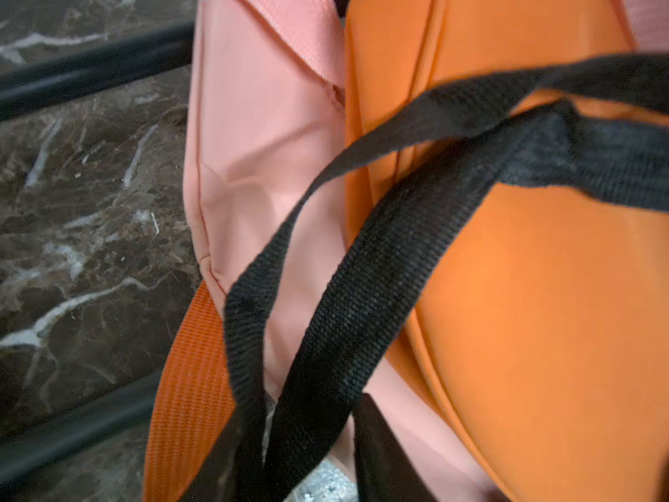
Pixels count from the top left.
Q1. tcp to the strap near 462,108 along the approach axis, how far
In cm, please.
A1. 2.9

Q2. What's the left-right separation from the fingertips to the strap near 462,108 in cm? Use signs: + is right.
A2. 4.6

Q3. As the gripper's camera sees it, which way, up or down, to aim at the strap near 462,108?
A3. up

